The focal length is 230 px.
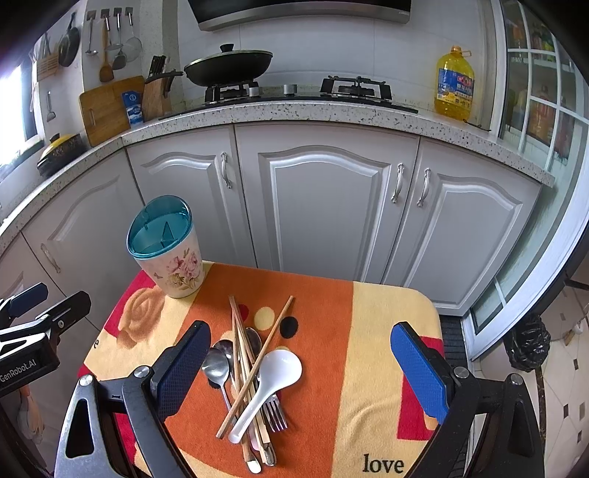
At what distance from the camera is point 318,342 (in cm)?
30.6

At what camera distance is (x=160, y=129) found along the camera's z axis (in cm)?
47.5

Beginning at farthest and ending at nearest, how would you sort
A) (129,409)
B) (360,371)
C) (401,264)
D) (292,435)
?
(401,264) > (360,371) > (292,435) > (129,409)

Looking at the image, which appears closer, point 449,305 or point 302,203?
point 302,203

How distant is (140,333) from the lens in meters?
0.308

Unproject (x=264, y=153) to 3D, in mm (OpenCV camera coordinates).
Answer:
(-79, -269, 519)

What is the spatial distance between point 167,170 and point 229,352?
0.614 m

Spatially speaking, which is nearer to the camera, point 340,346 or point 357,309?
point 340,346

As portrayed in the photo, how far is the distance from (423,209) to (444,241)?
13.9cm

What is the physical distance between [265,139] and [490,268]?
83.2 cm

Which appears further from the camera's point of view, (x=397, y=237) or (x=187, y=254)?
(x=397, y=237)

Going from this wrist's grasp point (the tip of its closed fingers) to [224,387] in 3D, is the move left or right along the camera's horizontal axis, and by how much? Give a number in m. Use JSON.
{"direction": "left", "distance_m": 0.097}

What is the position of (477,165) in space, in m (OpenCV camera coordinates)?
(0.447, -0.235, 0.389)

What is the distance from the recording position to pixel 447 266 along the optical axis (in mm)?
633

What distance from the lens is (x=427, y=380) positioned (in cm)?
7.0

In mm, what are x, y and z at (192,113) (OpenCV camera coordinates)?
(-272, -387, 456)

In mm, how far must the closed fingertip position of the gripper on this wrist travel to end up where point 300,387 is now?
181

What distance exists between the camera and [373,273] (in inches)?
28.66

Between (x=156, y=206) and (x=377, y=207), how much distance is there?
51.1cm

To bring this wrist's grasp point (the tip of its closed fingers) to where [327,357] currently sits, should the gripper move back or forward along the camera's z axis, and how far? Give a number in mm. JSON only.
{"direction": "forward", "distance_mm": 159}

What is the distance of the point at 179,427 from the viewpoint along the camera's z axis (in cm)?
20.8

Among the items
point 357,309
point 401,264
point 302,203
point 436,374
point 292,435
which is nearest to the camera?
point 436,374

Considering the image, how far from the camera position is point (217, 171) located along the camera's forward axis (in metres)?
0.579

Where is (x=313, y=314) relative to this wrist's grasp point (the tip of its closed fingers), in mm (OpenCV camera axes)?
(25, 45, 210)

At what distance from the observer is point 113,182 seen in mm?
552

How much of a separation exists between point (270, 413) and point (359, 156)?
52.3cm

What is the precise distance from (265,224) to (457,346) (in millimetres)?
936
